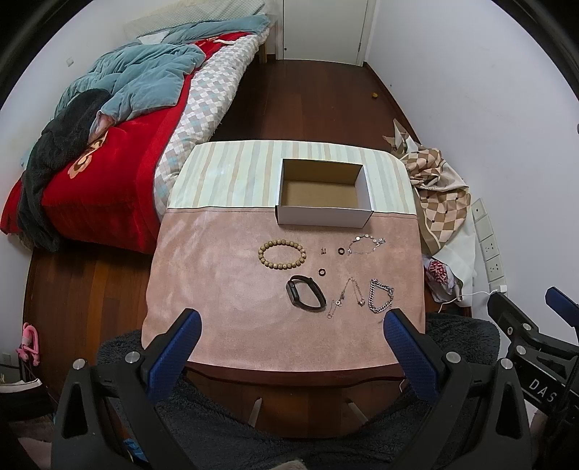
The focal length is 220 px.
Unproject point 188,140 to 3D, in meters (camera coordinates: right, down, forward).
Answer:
(-0.296, -0.302, 0.541)

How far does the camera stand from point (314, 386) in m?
0.34

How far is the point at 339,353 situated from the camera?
0.35 m

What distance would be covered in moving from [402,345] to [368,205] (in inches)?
14.00

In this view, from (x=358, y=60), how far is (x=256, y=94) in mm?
1329

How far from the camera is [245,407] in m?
0.64

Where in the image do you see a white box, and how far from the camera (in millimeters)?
(323, 213), 409 millimeters

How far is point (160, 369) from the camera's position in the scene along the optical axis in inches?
2.49

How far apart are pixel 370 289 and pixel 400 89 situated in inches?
64.81

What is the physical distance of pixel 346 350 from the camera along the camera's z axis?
1.168 ft

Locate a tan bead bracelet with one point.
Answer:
[281,255]

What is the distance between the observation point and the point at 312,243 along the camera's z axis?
437 mm

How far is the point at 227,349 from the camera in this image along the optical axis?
350 millimetres

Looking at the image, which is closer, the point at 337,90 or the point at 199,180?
the point at 199,180

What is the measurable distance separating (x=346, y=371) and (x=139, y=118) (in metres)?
0.94

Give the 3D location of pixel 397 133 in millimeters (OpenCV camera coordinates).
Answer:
(521, -549, 904)

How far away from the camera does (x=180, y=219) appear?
1.476ft

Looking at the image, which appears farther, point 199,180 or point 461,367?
point 199,180

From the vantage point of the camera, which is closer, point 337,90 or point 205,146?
point 205,146
